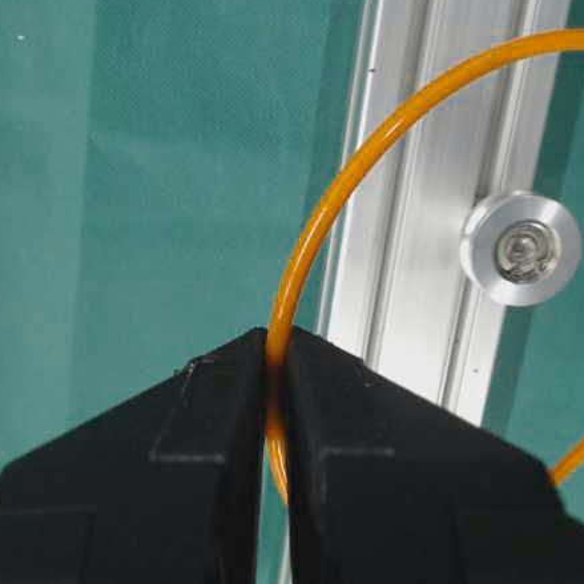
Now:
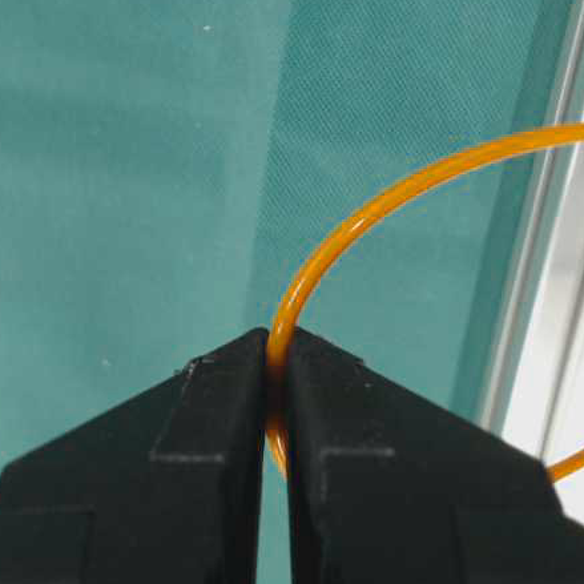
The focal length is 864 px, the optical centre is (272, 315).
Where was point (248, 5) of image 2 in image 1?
[57, 14]
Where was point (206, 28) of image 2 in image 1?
[20, 38]
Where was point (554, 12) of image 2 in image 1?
[344, 14]
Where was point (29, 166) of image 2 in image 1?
out of view
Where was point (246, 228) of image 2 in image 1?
[73, 223]
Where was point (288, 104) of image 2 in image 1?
[103, 105]
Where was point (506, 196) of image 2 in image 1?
[315, 186]
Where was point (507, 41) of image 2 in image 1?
[303, 42]
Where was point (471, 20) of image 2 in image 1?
[268, 23]
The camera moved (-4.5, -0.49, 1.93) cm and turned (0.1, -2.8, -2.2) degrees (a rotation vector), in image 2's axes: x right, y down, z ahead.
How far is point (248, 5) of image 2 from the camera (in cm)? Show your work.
In image 1: (57, 14)
Lens distortion: small
Corrected for the turn = (57, 14) rotated by (-0.1, 2.8, 2.2) degrees = (113, 12)
Disparity in x = 113 − 248 = -135 px
Pixels from centre = 113 − 272 = -159 px
Depth = (focal length × move right − pixels from centre × move ahead) / disparity = (864 × (-4.5) − (-159) × 1.93) / (-135) = (-3888 − (-306.87)) / (-135) = -3581.13 / (-135) = 26.5 cm
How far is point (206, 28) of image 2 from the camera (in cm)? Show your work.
In image 1: (20, 38)
Lens distortion: small
Corrected for the turn = (20, 38) rotated by (-0.1, 2.8, 2.2) degrees = (76, 35)
Disparity in x = 76 − 206 = -130 px
Pixels from centre = 76 − 272 = -196 px
Depth = (focal length × move right − pixels from centre × move ahead) / disparity = (864 × (-4.5) − (-196) × 1.93) / (-130) = (-3888 − (-378.28)) / (-130) = -3509.72 / (-130) = 27.0 cm
